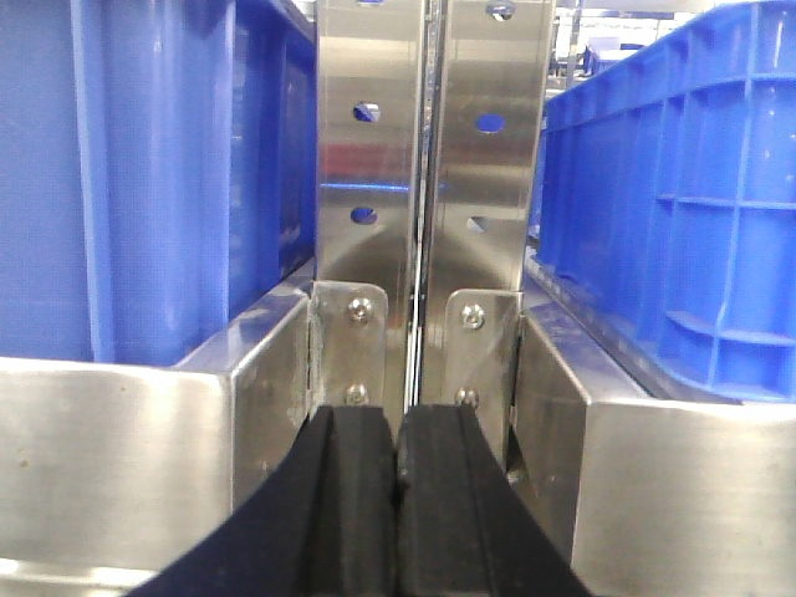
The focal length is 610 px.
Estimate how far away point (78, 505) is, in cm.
20.1
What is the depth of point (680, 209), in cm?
28.2
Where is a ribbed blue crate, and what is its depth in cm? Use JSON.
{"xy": [669, 204], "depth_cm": 29.3}
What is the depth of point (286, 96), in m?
0.375
